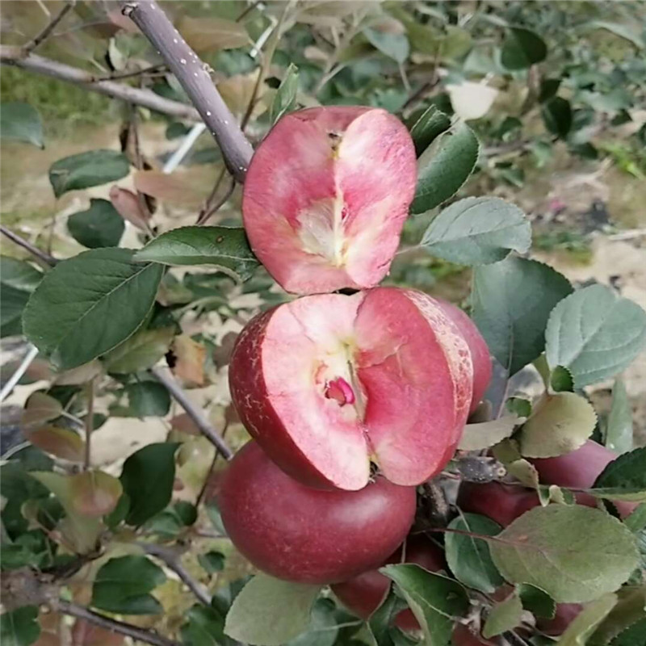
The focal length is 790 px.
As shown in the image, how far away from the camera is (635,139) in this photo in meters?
1.35

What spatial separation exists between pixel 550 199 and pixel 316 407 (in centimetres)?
119

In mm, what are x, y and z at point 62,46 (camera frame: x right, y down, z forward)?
(-194, -206, 591)

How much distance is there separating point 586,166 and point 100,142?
38.3 inches

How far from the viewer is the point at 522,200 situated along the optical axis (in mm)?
1394

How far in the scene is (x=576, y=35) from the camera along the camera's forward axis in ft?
4.11

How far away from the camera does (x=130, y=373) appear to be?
0.58 metres

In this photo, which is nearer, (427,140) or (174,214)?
(427,140)

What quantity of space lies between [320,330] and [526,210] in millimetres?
1138

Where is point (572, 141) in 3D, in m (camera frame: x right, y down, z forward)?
(0.35, -0.26, 1.12)

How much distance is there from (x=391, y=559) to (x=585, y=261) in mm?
949

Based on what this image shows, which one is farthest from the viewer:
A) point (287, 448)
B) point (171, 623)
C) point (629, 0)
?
point (629, 0)

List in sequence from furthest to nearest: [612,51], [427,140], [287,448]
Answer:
[612,51] → [427,140] → [287,448]

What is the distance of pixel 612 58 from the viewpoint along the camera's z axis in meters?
1.39

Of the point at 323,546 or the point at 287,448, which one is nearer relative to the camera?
the point at 287,448

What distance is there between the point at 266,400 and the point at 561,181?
4.09ft

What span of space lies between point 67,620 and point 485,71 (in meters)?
0.78

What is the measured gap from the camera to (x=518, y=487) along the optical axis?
0.37m

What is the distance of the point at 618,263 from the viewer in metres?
1.11

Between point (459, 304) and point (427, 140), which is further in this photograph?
point (459, 304)

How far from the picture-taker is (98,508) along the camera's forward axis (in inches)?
20.1

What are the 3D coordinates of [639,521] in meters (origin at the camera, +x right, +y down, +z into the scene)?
(0.13, 0.08, 0.32)

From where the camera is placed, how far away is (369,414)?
1.03 feet
